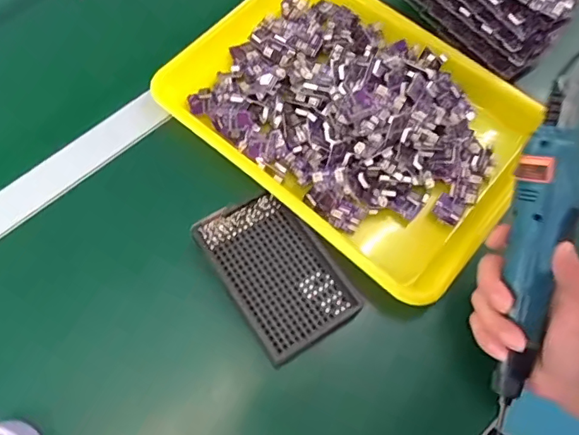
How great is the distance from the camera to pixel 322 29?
0.512 m

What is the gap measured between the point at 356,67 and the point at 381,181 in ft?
0.377

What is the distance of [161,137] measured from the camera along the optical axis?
1.553 ft

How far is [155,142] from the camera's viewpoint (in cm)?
47.7

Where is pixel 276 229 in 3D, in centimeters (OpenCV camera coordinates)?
(-1.3, 1.1, 44.3)

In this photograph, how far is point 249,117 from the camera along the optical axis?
0.467m

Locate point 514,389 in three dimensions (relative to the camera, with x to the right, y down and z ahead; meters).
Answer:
(0.170, 0.132, 0.395)

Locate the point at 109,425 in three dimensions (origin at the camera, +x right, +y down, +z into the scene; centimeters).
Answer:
(-18.5, 21.3, 47.9)

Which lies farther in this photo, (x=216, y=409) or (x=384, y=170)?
(x=216, y=409)

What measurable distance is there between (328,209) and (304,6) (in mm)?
235

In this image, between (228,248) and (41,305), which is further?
(41,305)

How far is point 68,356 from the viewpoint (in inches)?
19.03

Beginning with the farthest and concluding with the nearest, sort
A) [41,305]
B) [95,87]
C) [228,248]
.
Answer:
1. [95,87]
2. [41,305]
3. [228,248]

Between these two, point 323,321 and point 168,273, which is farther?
point 168,273

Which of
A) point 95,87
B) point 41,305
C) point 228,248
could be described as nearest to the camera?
point 228,248

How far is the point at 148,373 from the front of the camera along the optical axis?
1.646ft

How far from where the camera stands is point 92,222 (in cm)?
49.5

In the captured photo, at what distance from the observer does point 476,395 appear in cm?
48.8

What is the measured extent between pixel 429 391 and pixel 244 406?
186 mm

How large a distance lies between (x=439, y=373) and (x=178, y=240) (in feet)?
0.964

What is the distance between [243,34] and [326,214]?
0.770 ft

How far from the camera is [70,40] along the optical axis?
29.28 inches

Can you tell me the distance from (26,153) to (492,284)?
824mm
